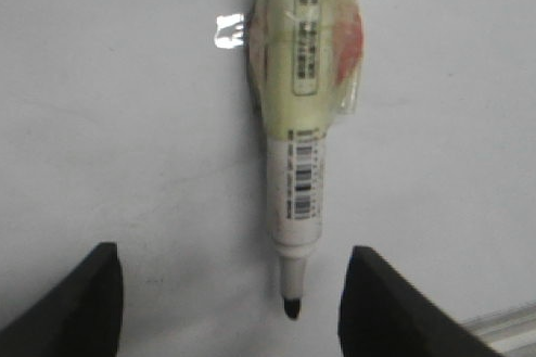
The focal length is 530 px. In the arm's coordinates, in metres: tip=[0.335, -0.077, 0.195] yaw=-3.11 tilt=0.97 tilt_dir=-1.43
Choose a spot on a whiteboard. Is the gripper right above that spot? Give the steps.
Whiteboard: at (49, 109)
Spot straight below the gripper: (255, 353)
Gap right in the image ≈ -0.050 m
Gap up in the image ≈ 0.048 m
Image right, in the arm's axes = (cos(yaw), sin(yaw)) = (cos(-3.11), sin(-3.11)) = (-1.000, -0.032)
Image up, in the arm's axes = (-sin(yaw), cos(yaw)) = (0.032, -1.000)
Move = gap right * image right + gap up * image up = -0.050 * (-1.000, -0.032) + 0.048 * (0.032, -1.000) = (0.052, -0.046) m
Target = tip + move = (0.335, -0.077) + (0.052, -0.046) = (0.387, -0.123) m
Distance to move = sqrt(0.052^2 + (-0.046)^2) = 0.069 m
Lined up (within 0.02 m)? 0.069 >= 0.02, so no
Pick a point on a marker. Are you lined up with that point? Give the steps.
Marker: at (303, 99)
Spot straight below the gripper: (255, 353)
Gap right in the image ≈ 0.017 m
Gap up in the image ≈ 0.037 m
Image right, in the arm's axes = (cos(yaw), sin(yaw)) = (cos(-3.11), sin(-3.11)) = (-1.000, -0.032)
Image up, in the arm's axes = (-sin(yaw), cos(yaw)) = (0.032, -1.000)
Move = gap right * image right + gap up * image up = 0.017 * (-1.000, -0.032) + 0.037 * (0.032, -1.000) = (-0.016, -0.038) m
Target = tip + move = (0.335, -0.077) + (-0.016, -0.038) = (0.319, -0.115) m
Distance to move = sqrt((-0.016)^2 + (-0.038)^2) = 0.041 m
Lined up (within 0.02 m)? 0.041 >= 0.02, so no
